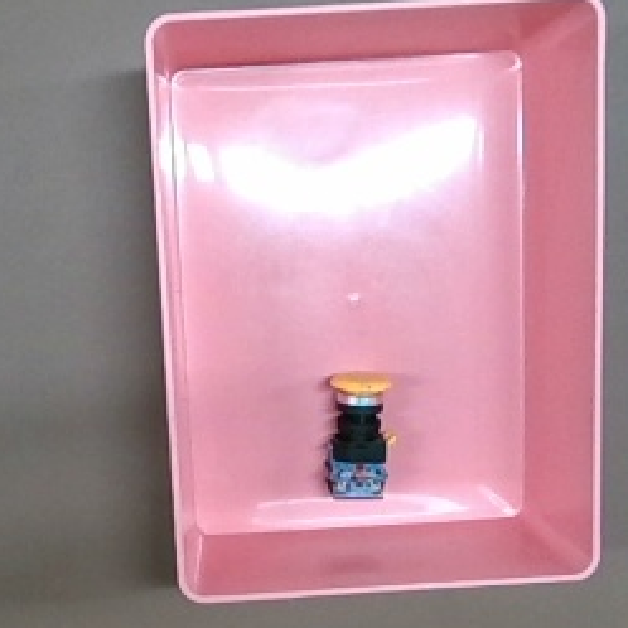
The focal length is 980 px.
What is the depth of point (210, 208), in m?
0.621
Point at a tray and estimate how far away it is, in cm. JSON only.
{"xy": [561, 286], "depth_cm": 57.7}
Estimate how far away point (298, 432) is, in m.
0.649
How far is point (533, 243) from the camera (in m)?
0.612
